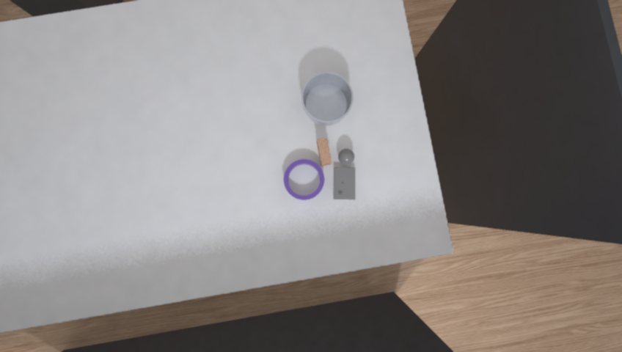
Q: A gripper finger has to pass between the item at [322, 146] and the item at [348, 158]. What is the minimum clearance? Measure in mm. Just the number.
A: 19
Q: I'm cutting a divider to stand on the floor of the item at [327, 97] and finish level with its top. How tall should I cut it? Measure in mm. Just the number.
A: 57
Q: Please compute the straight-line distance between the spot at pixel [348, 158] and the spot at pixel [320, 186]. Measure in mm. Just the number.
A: 91
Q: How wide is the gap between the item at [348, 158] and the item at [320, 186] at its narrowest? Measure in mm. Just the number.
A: 47
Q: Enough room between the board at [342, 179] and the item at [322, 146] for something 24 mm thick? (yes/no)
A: No.
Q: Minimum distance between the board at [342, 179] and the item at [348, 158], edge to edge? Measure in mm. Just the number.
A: 6
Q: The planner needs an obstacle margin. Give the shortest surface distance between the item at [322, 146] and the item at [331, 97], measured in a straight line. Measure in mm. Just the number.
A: 31
